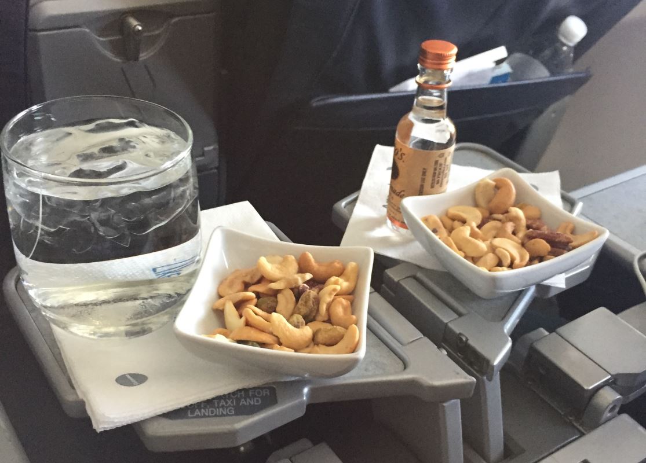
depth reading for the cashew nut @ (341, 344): 48.7 cm.
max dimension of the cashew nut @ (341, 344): 2.5 cm.
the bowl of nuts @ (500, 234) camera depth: 58.3 cm.
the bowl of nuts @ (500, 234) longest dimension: 11.8 cm.
